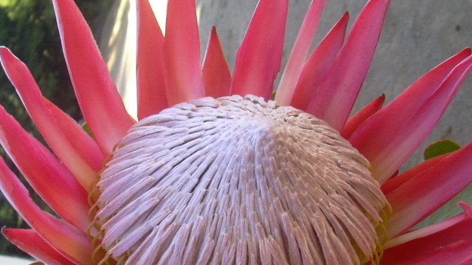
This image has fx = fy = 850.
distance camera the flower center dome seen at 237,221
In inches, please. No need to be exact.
9 in.

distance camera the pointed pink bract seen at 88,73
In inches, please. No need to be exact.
10 in.

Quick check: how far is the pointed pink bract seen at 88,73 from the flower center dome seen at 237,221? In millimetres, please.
Around 71 mm.

